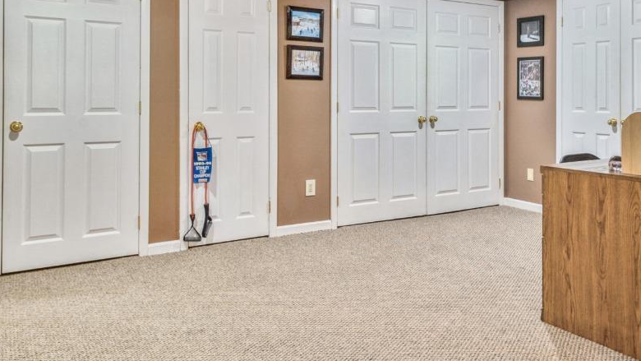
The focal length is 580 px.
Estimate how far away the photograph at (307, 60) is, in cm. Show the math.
Edges: (285, 62), (324, 62)
True size ≈ 30.5 cm
Size in pixels = 324 - 285 = 39 px
Depth = focal length * true size / size in pixels = 580 * 30.5 / 39 = 453.6 cm
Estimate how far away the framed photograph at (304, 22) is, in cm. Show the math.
Edges: (285, 24), (324, 24)
True size ≈ 30.1 cm
Size in pixels = 324 - 285 = 39 px
Depth = focal length * true size / size in pixels = 580 * 30.1 / 39 = 447.6 cm
